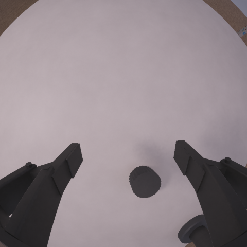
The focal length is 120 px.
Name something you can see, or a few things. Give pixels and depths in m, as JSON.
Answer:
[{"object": "cap", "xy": [144, 181], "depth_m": 0.155}]

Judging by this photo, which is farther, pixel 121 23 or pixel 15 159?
pixel 121 23

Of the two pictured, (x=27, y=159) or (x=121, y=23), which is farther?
(x=121, y=23)

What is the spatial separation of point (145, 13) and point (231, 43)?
28.6 cm

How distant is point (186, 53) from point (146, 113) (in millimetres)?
152

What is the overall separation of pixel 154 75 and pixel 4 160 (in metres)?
0.33

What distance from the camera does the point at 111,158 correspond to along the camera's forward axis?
0.18m

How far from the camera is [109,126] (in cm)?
18.0

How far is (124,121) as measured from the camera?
7.20 inches

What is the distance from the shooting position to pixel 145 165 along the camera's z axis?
18.5 centimetres

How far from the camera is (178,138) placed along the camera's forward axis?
0.19 meters

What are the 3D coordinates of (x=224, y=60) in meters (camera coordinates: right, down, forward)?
(0.258, -0.162, 0.213)

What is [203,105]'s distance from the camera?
19.9 centimetres

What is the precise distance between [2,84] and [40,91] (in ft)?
0.37

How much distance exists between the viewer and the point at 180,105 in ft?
0.64

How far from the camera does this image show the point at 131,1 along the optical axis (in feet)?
0.62

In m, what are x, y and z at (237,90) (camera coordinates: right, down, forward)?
(0.291, -0.084, 0.215)
